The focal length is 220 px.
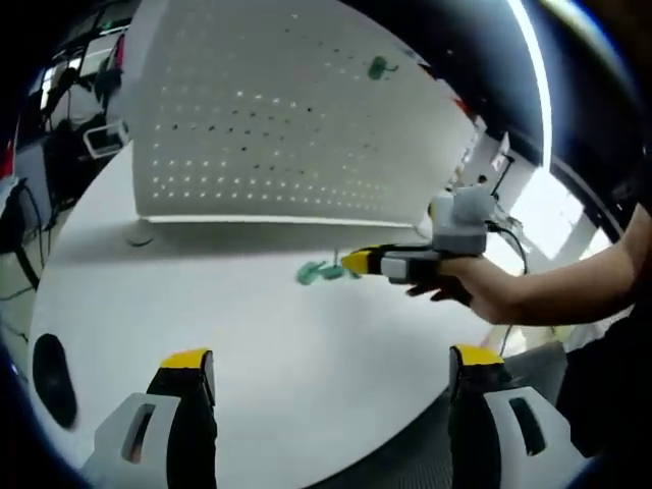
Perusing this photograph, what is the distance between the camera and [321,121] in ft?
0.940

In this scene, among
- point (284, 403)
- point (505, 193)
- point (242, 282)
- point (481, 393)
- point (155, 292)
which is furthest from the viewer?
point (505, 193)

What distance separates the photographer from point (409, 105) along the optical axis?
31.9cm

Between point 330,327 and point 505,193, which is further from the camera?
point 505,193

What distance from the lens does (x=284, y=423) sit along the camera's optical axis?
0.152 metres

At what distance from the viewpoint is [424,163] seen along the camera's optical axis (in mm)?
453

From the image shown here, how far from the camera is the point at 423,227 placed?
67.0 cm

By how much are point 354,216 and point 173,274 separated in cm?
37.2

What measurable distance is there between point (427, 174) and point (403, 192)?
8.3 cm

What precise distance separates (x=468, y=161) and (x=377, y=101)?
17.598 feet

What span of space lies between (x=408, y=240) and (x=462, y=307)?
0.728ft

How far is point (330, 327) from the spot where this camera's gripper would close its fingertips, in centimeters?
14.5

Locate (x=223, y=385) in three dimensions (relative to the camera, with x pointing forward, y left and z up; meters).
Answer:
(0.158, 0.100, -0.129)

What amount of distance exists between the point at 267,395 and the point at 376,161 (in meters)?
0.411

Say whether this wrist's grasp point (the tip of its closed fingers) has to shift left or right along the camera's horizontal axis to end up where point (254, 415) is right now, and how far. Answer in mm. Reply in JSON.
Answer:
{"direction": "left", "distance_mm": 67}

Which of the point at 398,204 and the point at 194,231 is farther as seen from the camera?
the point at 398,204

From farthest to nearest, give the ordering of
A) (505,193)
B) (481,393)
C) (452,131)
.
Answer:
(505,193)
(452,131)
(481,393)

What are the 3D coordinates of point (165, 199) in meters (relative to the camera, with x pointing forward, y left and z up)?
(0.250, 0.245, 0.075)

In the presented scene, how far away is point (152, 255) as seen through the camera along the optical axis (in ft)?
0.730

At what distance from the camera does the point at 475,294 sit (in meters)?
0.195

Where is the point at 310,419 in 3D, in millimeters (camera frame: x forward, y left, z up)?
(163, 19, -165)

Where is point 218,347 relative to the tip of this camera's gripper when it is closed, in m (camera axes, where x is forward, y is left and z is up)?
(0.061, 0.111, -0.051)

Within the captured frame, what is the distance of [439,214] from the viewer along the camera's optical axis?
20.5cm

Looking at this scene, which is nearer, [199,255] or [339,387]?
[339,387]

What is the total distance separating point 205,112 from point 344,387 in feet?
1.206

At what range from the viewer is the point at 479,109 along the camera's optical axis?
2966mm

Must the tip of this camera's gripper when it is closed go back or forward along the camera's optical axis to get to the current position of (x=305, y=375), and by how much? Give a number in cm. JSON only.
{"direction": "forward", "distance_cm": 7.6}
